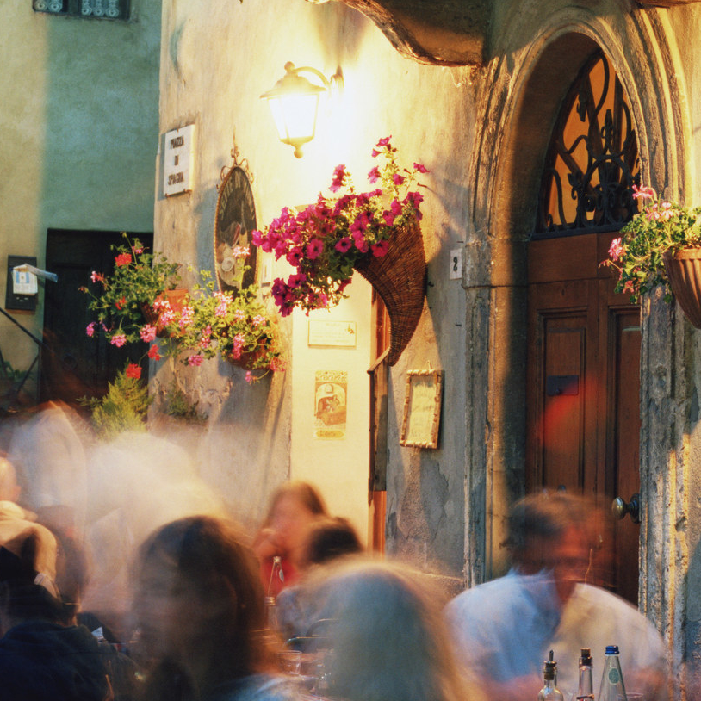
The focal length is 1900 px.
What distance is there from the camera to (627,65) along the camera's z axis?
25.0 feet

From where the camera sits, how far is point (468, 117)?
9.04 meters

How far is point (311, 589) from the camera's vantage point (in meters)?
6.10

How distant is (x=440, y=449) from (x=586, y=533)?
300cm

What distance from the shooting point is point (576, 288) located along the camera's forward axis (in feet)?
27.4

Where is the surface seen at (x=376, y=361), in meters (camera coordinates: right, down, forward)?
(0.14, 0.06, 10.17)

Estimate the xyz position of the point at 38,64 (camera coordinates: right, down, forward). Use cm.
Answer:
(-263, -242, 1633)

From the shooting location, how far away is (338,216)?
927 centimetres

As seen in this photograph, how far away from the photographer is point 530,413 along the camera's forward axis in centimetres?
877

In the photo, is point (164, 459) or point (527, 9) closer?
point (527, 9)

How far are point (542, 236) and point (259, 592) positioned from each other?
4.68m

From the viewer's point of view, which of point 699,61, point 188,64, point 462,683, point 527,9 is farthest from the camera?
point 188,64

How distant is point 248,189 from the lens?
11720 mm

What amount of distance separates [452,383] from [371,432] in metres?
1.03

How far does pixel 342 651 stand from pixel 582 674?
1.88 m

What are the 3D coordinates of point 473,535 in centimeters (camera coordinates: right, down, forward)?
(57, 85, 881)

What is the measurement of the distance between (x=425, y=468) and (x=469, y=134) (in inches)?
65.6

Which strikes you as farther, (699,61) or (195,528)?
(699,61)

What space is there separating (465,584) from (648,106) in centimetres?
255

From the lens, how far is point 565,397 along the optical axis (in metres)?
8.49

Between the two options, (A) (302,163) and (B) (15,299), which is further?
(B) (15,299)

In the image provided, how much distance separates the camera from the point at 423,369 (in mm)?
9503

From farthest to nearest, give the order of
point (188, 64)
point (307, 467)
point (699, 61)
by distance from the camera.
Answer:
point (188, 64), point (307, 467), point (699, 61)
